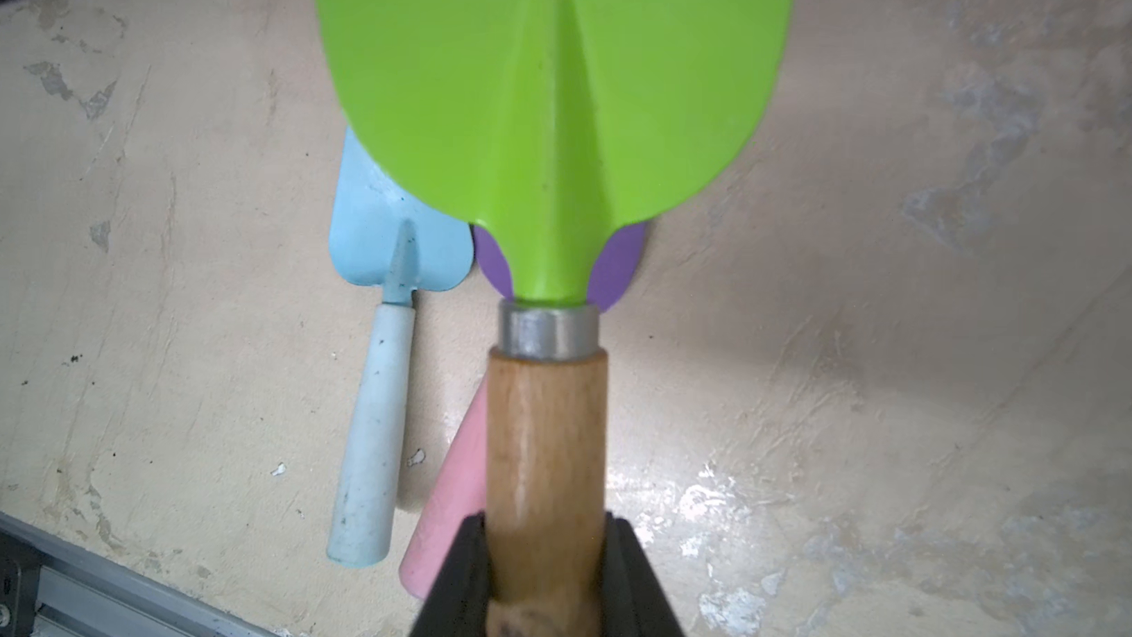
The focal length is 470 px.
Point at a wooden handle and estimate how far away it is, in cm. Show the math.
Pixel: (546, 400)
Edges: (485, 525), (604, 527)
Span in pixels = sqrt((604 - 485)^2 + (527 - 525)^2) = 119 px
Actual span ≈ 2.1 cm
Depth = focal length * actual span / span in pixels = 470 * 2.1 / 119 = 8.3 cm
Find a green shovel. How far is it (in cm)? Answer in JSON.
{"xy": [555, 15], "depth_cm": 7.3}
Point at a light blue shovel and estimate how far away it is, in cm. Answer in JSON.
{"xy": [402, 246], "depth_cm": 22.2}
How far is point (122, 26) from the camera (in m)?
0.27
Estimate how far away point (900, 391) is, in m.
0.18
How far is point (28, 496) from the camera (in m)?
0.30
